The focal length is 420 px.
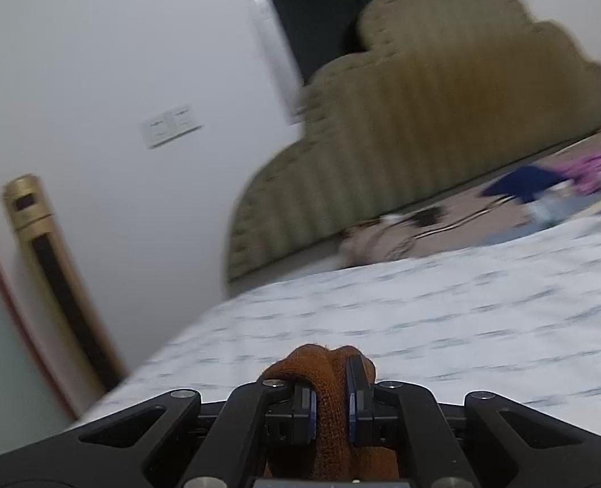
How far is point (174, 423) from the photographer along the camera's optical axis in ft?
0.249

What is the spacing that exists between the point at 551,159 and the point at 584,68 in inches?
28.58

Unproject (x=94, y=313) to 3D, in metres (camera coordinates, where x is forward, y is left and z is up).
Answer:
(1.085, 0.590, -0.190)

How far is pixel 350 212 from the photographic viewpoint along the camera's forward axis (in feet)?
4.442

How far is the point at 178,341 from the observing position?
0.839 meters

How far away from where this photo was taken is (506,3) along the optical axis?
1.388m

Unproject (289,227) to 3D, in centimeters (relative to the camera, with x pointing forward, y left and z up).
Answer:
(132.0, 3.4, 5.2)

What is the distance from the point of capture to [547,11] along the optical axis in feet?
4.765

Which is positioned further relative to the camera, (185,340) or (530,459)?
(185,340)

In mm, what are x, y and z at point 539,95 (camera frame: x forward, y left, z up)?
(1460, -972, 633)

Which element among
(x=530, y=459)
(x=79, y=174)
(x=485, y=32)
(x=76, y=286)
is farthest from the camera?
(x=485, y=32)

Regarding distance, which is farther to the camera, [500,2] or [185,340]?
[500,2]

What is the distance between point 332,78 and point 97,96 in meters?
0.765

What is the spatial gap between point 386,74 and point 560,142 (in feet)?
2.766

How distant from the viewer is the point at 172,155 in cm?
126.8

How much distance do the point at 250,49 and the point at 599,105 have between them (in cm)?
158.6

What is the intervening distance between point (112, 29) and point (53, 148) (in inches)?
17.10

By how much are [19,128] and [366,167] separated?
1.181 metres

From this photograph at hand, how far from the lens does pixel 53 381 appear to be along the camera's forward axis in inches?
48.84

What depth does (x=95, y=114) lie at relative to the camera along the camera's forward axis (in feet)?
3.931

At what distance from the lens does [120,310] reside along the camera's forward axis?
4.223ft

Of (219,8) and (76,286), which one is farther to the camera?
(219,8)

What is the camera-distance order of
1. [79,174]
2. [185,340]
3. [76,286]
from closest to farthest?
[185,340] < [76,286] < [79,174]
